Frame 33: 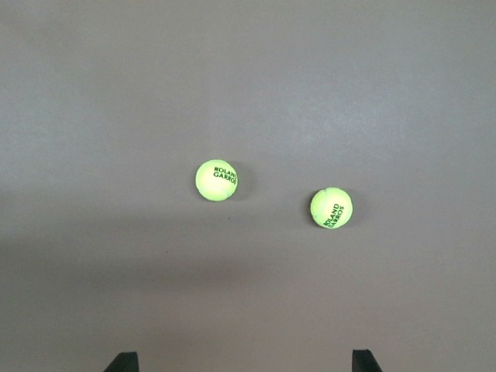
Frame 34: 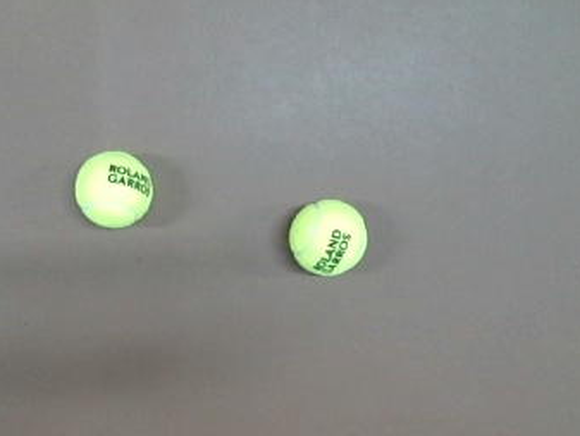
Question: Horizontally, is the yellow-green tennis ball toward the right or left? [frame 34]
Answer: Left.

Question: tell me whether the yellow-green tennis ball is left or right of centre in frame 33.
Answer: Right.

